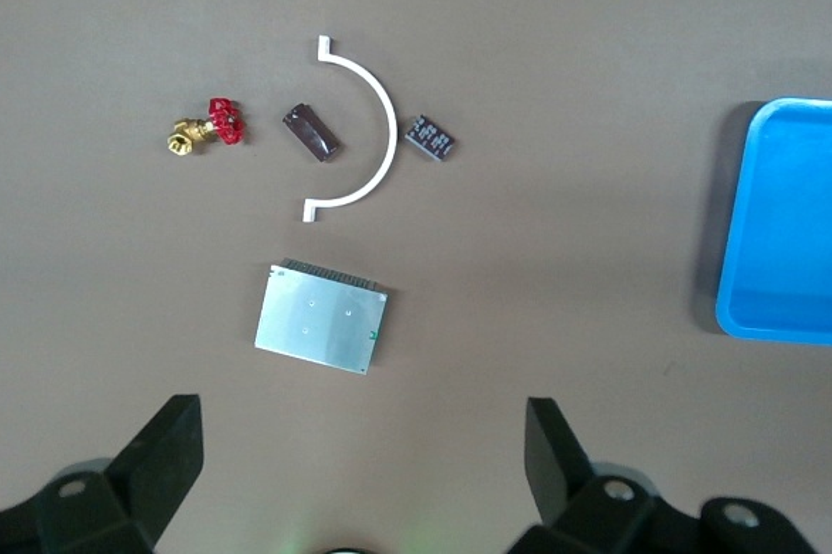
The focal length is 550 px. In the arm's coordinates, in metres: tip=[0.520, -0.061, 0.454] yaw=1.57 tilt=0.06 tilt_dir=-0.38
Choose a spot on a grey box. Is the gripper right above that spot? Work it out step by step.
Grey box: at (323, 313)
Where the gripper would land: (398, 215)
Offset right in the picture ≈ -0.084 m
Offset up in the picture ≈ -0.102 m
Picture right, in the arm's axes = (cos(yaw), sin(yaw)) = (cos(1.57), sin(1.57)) = (0.001, 1.000)
Picture up, in the arm's axes = (-sin(yaw), cos(yaw)) = (-1.000, 0.001)
Move = offset right × picture right + offset up × picture up = -0.084 × (0.001, 1.000) + (-0.102) × (-1.000, 0.001) = (0.102, -0.084) m
Target = tip + move = (0.520, -0.061) + (0.102, -0.084) = (0.622, -0.145) m
Distance to move = √(0.102² + (-0.084)²) = 0.132 m
Lined up (within 0.02 m)? 0.132 ≥ 0.02, so no
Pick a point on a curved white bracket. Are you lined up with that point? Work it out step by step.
Curved white bracket: at (313, 205)
Where the gripper would land: (398, 215)
Offset right in the picture ≈ -0.092 m
Offset up in the picture ≈ 0.015 m
Picture right, in the arm's axes = (cos(yaw), sin(yaw)) = (cos(1.57), sin(1.57)) = (0.001, 1.000)
Picture up, in the arm's axes = (-sin(yaw), cos(yaw)) = (-1.000, 0.001)
Move = offset right × picture right + offset up × picture up = -0.092 × (0.001, 1.000) + 0.015 × (-1.000, 0.001) = (-0.015, -0.092) m
Target = tip + move = (0.520, -0.061) + (-0.015, -0.092) = (0.505, -0.153) m
Distance to move = √((-0.015)² + (-0.092)²) = 0.093 m
Lined up (within 0.02 m)? 0.093 ≥ 0.02, so no
